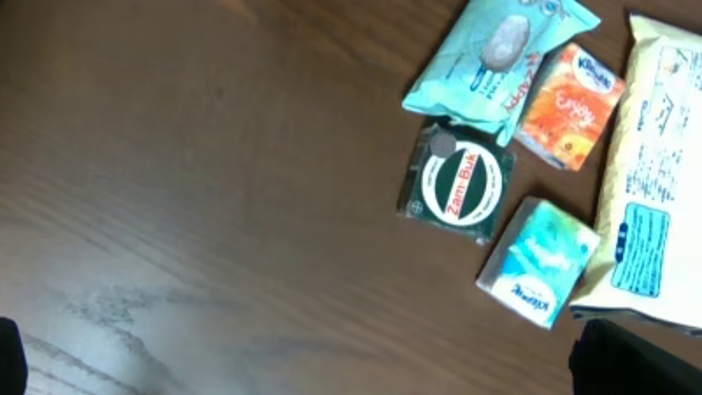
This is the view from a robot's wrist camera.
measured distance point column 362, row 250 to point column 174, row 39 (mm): 192
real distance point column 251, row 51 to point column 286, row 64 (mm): 25
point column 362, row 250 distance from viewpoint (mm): 403
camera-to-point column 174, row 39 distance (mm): 364
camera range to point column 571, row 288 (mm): 405
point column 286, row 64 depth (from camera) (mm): 381
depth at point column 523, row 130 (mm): 391
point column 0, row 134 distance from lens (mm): 344
